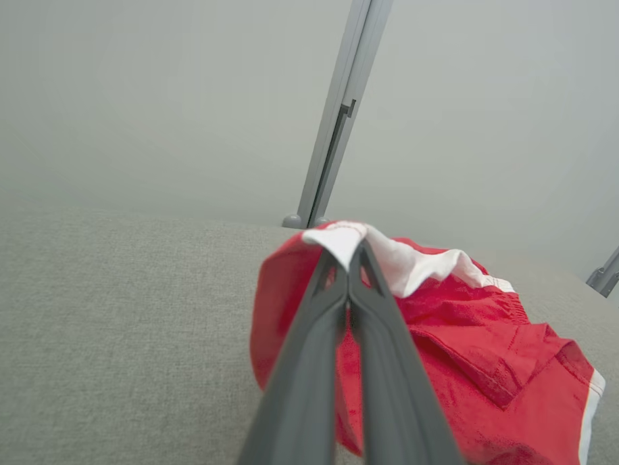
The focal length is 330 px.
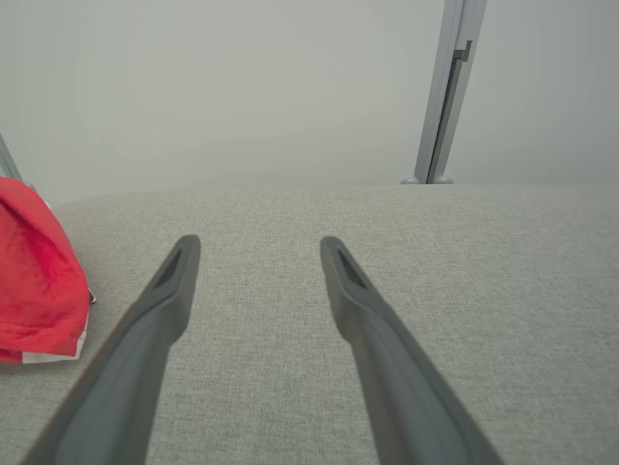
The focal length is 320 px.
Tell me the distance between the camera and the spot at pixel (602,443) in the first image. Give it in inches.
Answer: ~9 inches
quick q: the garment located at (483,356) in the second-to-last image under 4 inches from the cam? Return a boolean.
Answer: False
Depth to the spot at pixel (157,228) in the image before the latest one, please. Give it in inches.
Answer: ~14 inches
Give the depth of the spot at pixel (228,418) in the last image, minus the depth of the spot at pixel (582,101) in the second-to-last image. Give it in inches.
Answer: -20 inches
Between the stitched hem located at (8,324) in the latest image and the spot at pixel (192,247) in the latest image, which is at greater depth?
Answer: The stitched hem located at (8,324) in the latest image
